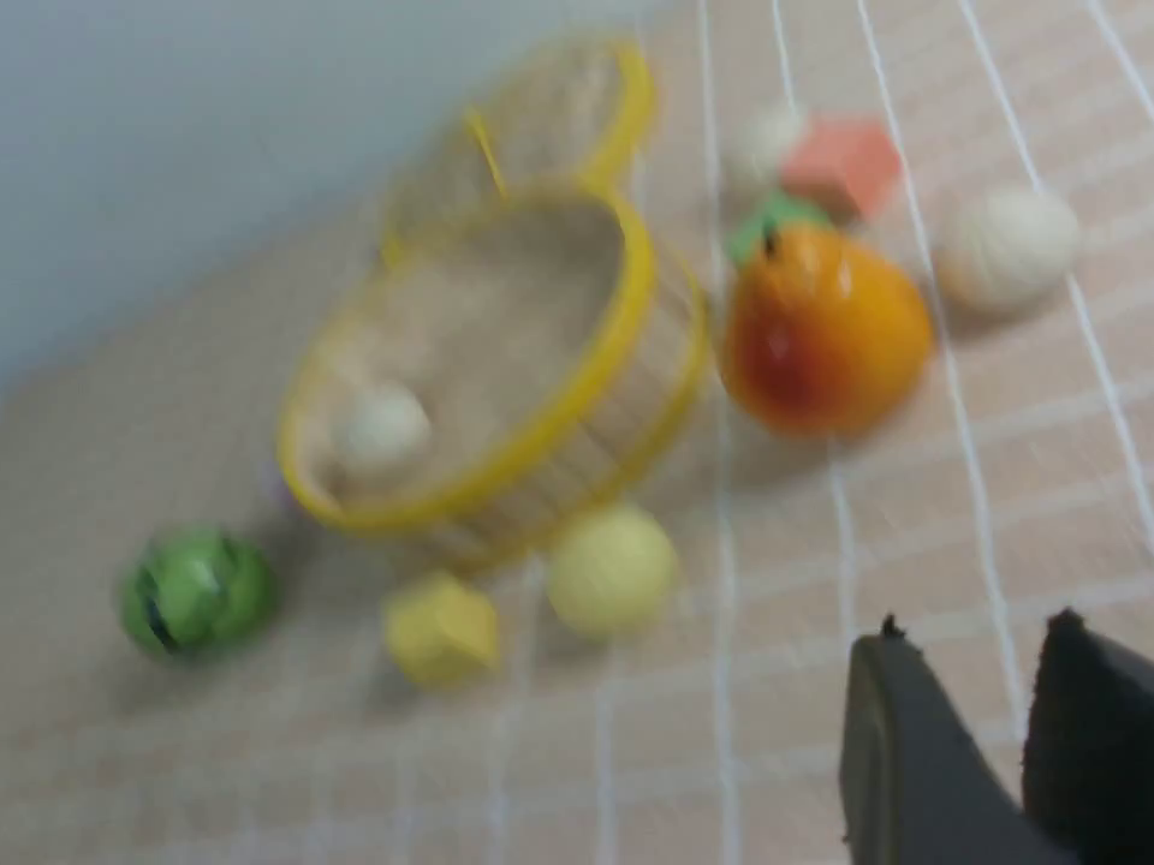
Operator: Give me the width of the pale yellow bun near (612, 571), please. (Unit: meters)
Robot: Close to 0.053 m.
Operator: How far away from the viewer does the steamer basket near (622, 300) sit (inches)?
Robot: 17.6 in, roughly.
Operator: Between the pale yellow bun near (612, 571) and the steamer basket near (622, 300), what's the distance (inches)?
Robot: Roughly 4.5 in in a straight line.
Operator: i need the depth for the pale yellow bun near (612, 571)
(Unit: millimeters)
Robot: Looks like 410 mm.
